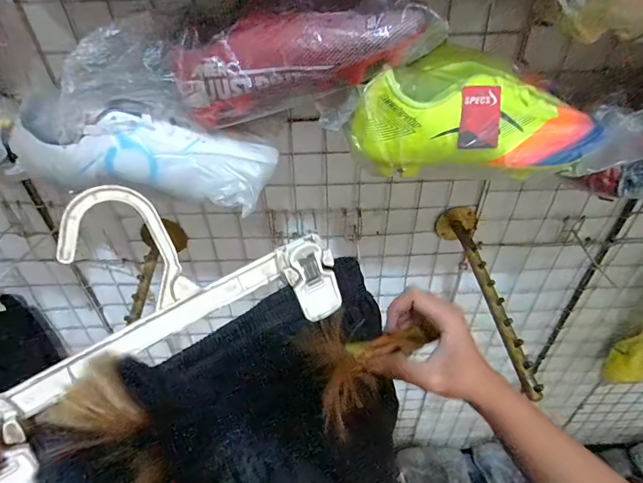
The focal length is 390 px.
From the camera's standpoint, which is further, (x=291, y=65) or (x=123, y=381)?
(x=291, y=65)

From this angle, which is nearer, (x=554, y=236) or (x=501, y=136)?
(x=501, y=136)

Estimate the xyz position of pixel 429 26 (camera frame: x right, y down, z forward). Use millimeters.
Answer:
(89, -176, 322)

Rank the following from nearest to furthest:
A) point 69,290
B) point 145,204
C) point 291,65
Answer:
point 145,204, point 291,65, point 69,290

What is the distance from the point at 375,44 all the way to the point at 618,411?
4.331 feet

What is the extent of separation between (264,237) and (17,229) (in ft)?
1.332

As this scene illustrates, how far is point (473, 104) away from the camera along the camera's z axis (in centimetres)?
35.5

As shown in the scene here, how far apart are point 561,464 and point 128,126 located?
485mm

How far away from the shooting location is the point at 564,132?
386 mm

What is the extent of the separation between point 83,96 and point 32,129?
0.061 metres

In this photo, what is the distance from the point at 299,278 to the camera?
284mm

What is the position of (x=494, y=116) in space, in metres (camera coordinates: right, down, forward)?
(0.160, -0.116, 0.363)

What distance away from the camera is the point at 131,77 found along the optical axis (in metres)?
0.345

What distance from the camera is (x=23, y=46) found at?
47.2 cm

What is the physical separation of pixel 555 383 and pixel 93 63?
1140 mm

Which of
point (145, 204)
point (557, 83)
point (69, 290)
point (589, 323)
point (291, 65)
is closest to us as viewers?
point (145, 204)

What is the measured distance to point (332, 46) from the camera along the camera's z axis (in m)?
0.327

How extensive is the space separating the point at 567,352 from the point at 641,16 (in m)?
0.789

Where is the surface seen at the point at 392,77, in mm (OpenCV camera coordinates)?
(61, -141, 337)

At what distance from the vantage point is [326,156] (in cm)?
58.5

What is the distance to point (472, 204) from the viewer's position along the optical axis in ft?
2.152

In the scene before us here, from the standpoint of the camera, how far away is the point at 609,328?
84.8cm

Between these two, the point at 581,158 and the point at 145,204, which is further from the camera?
the point at 581,158
